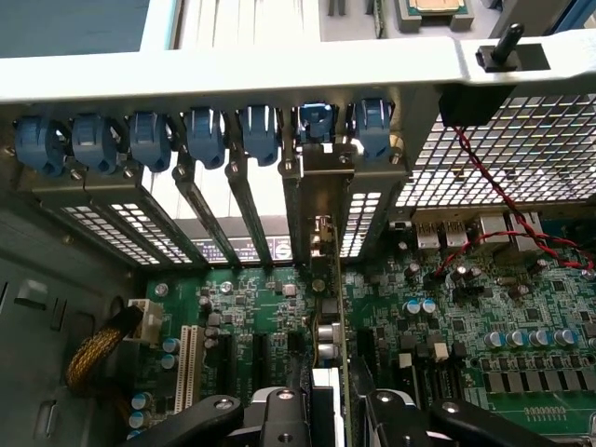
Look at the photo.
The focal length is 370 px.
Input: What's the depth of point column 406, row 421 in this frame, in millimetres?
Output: 85 mm
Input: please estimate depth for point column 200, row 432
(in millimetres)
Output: 83 mm
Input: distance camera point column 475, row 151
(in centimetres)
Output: 15.9 cm
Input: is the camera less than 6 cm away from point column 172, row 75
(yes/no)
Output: no
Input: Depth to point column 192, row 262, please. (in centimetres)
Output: 22.3 cm
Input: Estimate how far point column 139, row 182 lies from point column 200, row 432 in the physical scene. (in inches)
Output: 3.7 in
